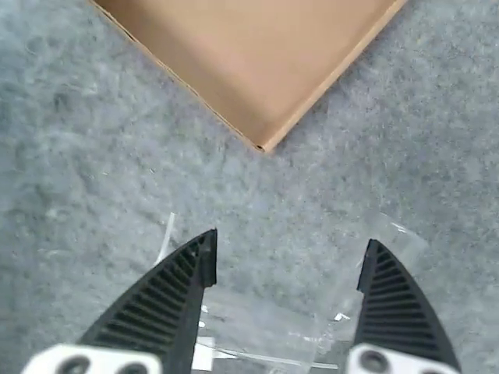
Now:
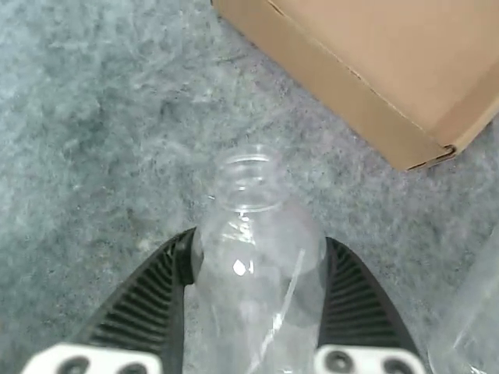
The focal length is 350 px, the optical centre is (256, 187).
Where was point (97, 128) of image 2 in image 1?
[2, 117]
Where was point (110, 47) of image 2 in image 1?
[3, 43]
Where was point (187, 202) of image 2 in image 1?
[85, 178]
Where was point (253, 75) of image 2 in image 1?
[134, 71]
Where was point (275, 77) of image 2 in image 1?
[153, 72]
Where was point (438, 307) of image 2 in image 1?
[279, 248]
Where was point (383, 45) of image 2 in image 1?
[241, 46]
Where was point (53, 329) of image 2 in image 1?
out of view
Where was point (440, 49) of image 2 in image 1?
[288, 50]
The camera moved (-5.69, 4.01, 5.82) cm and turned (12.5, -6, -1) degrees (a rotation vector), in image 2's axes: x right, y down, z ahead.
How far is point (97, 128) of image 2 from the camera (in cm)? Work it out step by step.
Same point in image 1: (2, 117)
Lens distortion: small
With the camera's turn undone = (2, 117) rotated by (-12.5, 6, 1) degrees = (59, 193)
Parallax in y = 193 - 128 = 65 px
Pixels from centre = 193 - 187 = 6 px
Depth = (focal length * move down - pixels from centre * move ahead) / parallax = (350 * 4.01 - 6 * 5.82) / 65 = (1403.5 - 34.92) / 65 = 1368.58 / 65 = 21.1 cm
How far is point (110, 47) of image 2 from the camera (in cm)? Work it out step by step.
Same point in image 1: (3, 43)
Lens distortion: small
With the camera's turn undone = (3, 43) rotated by (-12.5, 6, 1) degrees = (69, 129)
Parallax in y = 129 - 47 = 82 px
Pixels from centre = 129 - 187 = -58 px
Depth = (focal length * move down - pixels from centre * move ahead) / parallax = (350 * 4.01 - (-58) * 5.82) / 82 = (1403.5 - (-337.56)) / 82 = 1741.06 / 82 = 21.2 cm
